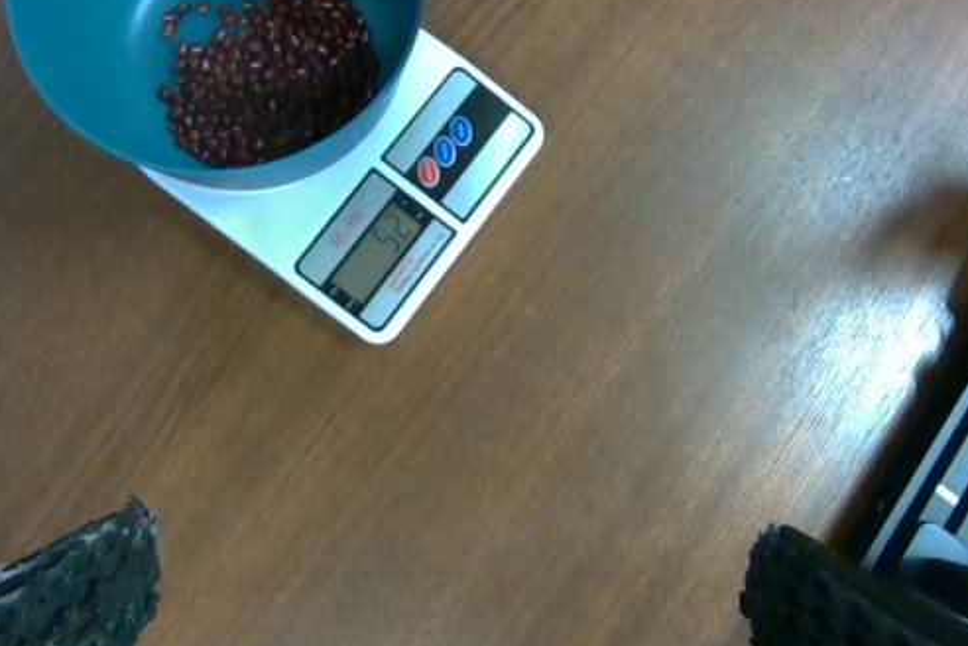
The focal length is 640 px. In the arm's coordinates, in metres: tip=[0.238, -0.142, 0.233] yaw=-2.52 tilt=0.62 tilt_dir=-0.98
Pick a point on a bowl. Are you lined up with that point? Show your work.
Bowl: pixel (83, 18)
Spot straight below the gripper: (451, 469)
Offset right in the picture ≈ -0.169 m
Offset up in the picture ≈ 0.200 m
Picture right, in the arm's axes = (cos(yaw), sin(yaw)) = (cos(-2.52), sin(-2.52)) = (-0.813, -0.582)
Picture up, in the arm's axes = (-sin(yaw), cos(yaw)) = (0.582, -0.813)
Move = offset right * picture right + offset up * picture up = -0.169 * (-0.813, -0.582) + 0.200 * (0.582, -0.813) = (0.254, -0.064) m
Goal = tip + move = (0.238, -0.142) + (0.254, -0.064) = (0.492, -0.206) m
Distance to move = sqrt(0.254^2 + (-0.064)^2) = 0.262 m
Lined up (within 0.02 m)? 0.262 >= 0.02, so no
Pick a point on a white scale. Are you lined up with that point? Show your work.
White scale: pixel (359, 231)
Spot straight below the gripper: (451, 469)
Offset right in the picture ≈ -0.049 m
Offset up in the picture ≈ 0.120 m
Picture right, in the arm's axes = (cos(yaw), sin(yaw)) = (cos(-2.52), sin(-2.52)) = (-0.813, -0.582)
Picture up, in the arm's axes = (-sin(yaw), cos(yaw)) = (0.582, -0.813)
Move = offset right * picture right + offset up * picture up = -0.049 * (-0.813, -0.582) + 0.120 * (0.582, -0.813) = (0.110, -0.069) m
Goal = tip + move = (0.238, -0.142) + (0.110, -0.069) = (0.348, -0.211) m
Distance to move = sqrt(0.110^2 + (-0.069)^2) = 0.130 m
Lined up (within 0.02 m)? 0.130 >= 0.02, so no
